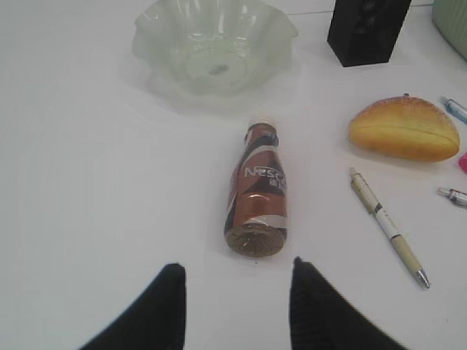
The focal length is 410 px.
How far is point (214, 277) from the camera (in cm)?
38.1
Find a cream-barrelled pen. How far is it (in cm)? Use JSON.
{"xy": [359, 185], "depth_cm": 44.4}
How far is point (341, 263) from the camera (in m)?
0.394
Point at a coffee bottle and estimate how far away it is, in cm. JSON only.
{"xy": [257, 218], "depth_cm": 35.5}
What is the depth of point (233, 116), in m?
0.520
